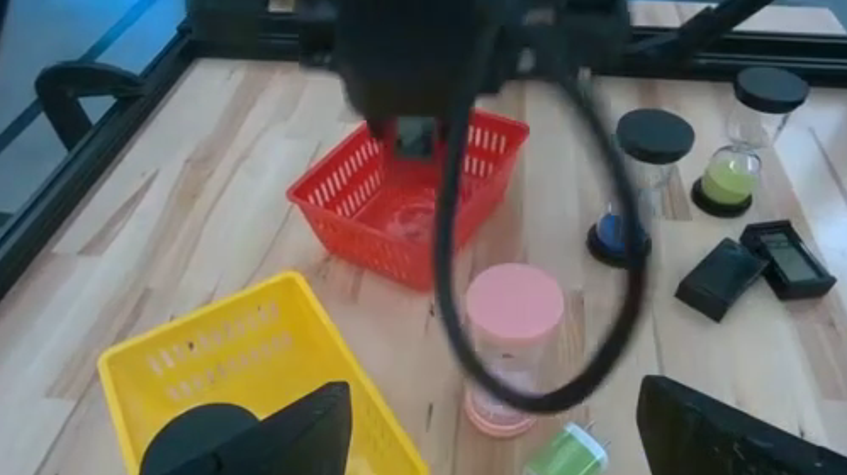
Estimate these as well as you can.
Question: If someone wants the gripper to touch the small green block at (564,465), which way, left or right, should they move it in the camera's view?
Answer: right

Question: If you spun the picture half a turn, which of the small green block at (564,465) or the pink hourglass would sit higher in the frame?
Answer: the small green block

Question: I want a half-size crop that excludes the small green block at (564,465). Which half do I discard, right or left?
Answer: right

